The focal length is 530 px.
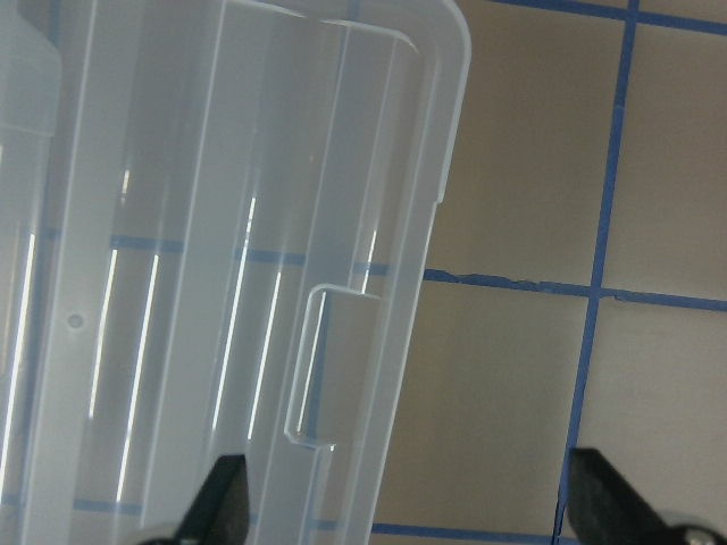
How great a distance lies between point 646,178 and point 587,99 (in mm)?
87

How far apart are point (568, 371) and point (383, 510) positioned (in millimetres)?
210

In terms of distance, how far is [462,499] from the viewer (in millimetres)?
483

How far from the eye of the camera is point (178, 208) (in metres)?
0.444

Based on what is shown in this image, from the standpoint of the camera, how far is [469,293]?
1.520ft

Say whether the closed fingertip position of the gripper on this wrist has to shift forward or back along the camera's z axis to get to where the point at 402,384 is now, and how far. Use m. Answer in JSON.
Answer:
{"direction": "forward", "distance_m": 0.309}

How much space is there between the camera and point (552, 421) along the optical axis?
480 millimetres

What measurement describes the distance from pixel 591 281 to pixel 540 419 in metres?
0.133

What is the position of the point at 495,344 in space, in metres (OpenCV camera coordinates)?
(0.115, 0.064, 0.469)

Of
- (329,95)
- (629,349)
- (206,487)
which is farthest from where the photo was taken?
(629,349)

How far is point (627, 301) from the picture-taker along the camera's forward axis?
47.1 cm

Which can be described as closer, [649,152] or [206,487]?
[206,487]

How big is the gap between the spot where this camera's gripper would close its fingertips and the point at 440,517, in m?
0.369

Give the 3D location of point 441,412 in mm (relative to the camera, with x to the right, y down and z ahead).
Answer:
(67, 126, 473)

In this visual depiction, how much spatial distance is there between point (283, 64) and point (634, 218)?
330 mm

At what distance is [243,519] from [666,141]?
1.539 ft

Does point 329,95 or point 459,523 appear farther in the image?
point 459,523

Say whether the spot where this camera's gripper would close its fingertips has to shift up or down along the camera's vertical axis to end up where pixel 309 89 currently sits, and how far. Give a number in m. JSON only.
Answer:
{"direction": "up", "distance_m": 0.210}

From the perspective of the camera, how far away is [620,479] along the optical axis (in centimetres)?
12.5

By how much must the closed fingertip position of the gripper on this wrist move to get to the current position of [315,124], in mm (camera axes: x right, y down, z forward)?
(-54, -182, 282)

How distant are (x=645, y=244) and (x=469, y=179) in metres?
0.168

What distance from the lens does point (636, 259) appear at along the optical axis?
468 millimetres

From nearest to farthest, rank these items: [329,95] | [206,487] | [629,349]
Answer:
[206,487]
[329,95]
[629,349]

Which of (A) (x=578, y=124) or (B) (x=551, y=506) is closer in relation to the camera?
(A) (x=578, y=124)

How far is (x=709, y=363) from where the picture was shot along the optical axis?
1.579 ft

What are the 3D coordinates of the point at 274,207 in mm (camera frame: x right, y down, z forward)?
(-78, -55, 448)

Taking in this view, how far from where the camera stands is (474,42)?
0.442 metres
